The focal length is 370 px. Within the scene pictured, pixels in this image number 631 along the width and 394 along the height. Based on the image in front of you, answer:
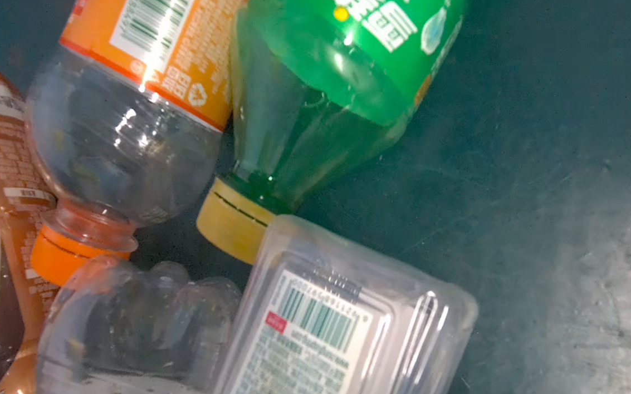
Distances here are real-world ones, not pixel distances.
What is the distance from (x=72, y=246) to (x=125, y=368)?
4.4 centimetres

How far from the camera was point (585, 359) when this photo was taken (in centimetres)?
11.5

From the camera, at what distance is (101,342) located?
4.00 inches

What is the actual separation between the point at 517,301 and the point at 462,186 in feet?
0.138

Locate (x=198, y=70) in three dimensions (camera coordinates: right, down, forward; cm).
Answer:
(-3.4, -3.4, 11.5)

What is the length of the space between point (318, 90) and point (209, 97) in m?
0.037

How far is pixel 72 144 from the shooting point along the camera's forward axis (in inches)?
4.56

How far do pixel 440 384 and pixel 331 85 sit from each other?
2.83 inches

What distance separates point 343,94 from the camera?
0.099 metres

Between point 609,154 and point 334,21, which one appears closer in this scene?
point 334,21

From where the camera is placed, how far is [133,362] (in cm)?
10.1

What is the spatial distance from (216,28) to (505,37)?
0.102 meters

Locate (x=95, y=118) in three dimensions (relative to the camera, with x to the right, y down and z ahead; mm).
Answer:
(-64, -21, 115)

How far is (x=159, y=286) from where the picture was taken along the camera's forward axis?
0.377ft

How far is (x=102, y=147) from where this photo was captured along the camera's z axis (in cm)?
11.6

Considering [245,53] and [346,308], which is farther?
[245,53]

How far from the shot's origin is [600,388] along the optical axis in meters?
0.112

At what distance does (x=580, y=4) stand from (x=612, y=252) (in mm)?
82

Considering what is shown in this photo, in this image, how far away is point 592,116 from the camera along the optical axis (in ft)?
0.414

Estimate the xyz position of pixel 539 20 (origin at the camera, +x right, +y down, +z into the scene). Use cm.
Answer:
(8.1, -5.9, 13.7)

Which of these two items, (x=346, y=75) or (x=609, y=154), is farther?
(x=609, y=154)
